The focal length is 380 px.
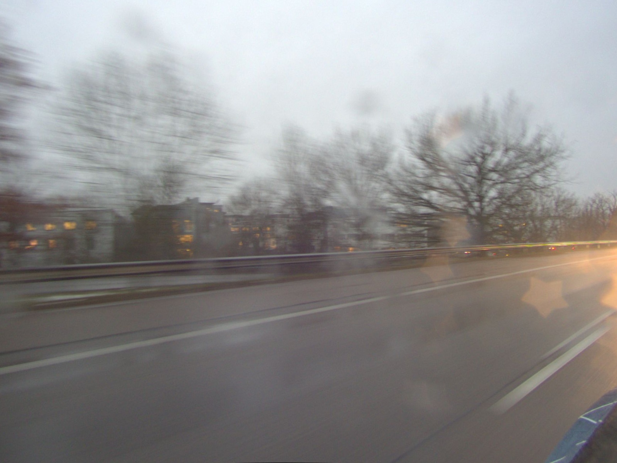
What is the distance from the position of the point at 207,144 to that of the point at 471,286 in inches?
431

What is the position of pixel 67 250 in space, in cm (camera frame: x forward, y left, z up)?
(2686, 1757, -136)

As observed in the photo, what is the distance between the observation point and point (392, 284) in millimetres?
10834

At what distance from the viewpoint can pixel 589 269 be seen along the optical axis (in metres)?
15.5

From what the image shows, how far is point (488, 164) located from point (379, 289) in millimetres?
25520

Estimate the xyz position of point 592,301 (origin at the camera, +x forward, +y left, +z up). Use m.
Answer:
(8.46, -5.95, -1.42)

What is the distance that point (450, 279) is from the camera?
1205 cm

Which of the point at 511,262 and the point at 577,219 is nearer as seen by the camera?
the point at 511,262

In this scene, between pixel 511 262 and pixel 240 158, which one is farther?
pixel 511 262

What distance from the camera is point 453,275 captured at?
1312cm

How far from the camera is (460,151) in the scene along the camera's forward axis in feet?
96.6

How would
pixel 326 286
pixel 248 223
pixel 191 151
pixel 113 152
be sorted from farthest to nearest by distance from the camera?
pixel 248 223 > pixel 191 151 > pixel 113 152 > pixel 326 286

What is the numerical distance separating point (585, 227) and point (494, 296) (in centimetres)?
5155

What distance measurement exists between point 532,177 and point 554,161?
2033 mm

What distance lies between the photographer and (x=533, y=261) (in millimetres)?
19012

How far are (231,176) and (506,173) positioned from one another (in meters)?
23.0

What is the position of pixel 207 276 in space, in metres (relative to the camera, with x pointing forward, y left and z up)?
(29.08, 7.82, -3.29)

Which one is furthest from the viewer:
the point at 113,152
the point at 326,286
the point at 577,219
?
the point at 577,219

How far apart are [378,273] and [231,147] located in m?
7.09

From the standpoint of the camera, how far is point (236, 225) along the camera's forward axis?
4056 centimetres

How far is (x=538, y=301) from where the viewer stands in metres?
8.31

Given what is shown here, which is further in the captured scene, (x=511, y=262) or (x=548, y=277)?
(x=511, y=262)

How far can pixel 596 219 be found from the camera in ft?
166
